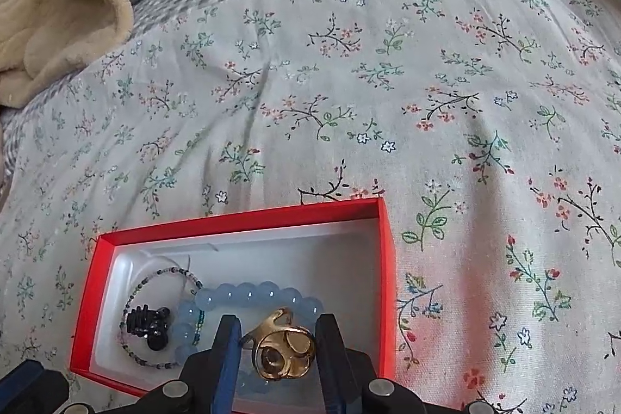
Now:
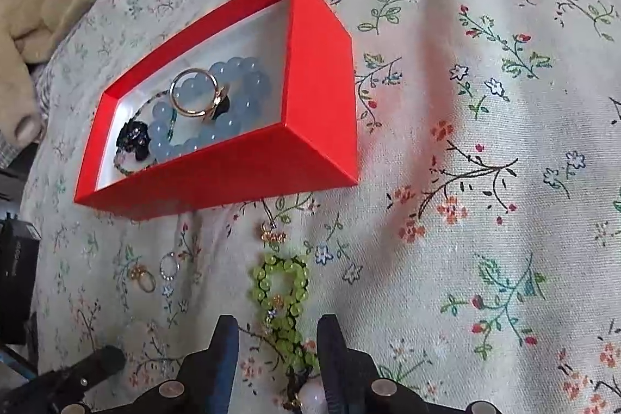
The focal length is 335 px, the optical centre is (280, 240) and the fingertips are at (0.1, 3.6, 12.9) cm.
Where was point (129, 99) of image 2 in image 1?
[129, 254]
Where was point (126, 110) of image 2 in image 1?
[125, 264]
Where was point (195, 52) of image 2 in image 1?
[224, 240]
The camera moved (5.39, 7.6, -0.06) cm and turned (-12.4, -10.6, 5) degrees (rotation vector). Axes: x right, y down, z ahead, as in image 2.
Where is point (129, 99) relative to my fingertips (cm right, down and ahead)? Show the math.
Match in image 1: (129, 254)
Lens distortion: too large to triangulate
Depth by eye ≈ 21.9 cm
Right of the camera ≈ -11.5 cm
Down from the camera ≈ -10.7 cm
Offset = (right, down, depth) − fingertips = (-11.5, -10.7, 21.9) − (0.1, 3.6, 12.9) = (-11.6, -14.3, 9.0) cm
Would the fingertips close on that exact spot? no
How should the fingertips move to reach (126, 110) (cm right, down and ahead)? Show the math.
Match in image 1: (125, 264)
Lens distortion: too large to triangulate
Depth by eye ≈ 22.1 cm
Right of the camera ≈ -11.7 cm
Down from the camera ≈ -9.9 cm
Offset = (right, down, depth) − fingertips = (-11.7, -9.9, 22.1) − (0.1, 3.6, 12.9) = (-11.8, -13.5, 9.2) cm
Would the fingertips close on that exact spot? no
